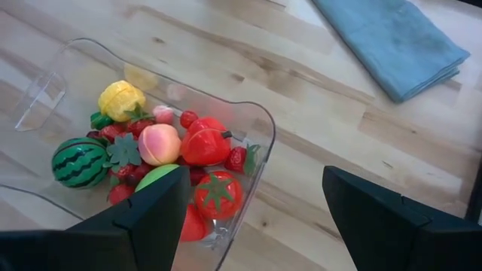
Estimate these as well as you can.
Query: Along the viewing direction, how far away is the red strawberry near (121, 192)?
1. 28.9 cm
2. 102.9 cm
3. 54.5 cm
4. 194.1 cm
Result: 1.
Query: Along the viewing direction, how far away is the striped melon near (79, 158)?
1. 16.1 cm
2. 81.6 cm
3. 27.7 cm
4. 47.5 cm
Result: 3.
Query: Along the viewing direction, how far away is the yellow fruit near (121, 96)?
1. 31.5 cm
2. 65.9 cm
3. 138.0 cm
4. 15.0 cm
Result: 1.
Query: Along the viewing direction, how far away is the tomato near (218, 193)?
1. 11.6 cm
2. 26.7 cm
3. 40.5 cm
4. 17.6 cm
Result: 2.
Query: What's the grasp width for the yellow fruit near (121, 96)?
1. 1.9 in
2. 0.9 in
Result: 1.
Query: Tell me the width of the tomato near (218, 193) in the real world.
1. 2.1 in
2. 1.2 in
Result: 1.
